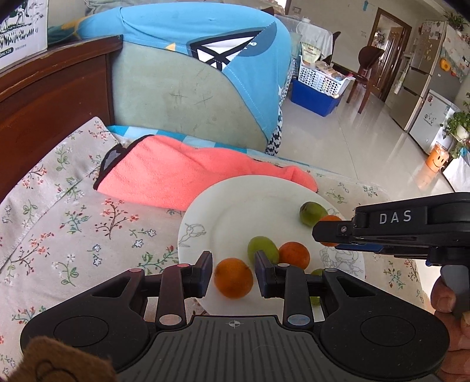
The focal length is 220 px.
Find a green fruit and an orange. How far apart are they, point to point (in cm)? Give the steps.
Green fruit: pixel (260, 243), depth ≈ 19.5 cm
Orange: pixel (232, 275), depth ≈ 16.1 cm
Offset in the image plane ≈ 3.1 cm
Depth offset = 19.5 - 16.1 = 3.4 cm
Distance = √(offset in the image plane² + depth offset²) = √(3.1² + 3.4²) = 4.6 cm
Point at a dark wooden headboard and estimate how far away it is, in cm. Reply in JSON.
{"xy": [79, 97], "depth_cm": 25.5}
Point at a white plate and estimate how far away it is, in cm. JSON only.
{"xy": [240, 208], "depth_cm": 25.0}
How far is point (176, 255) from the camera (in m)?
0.203
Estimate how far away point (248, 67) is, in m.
0.280
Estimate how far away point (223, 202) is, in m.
0.246
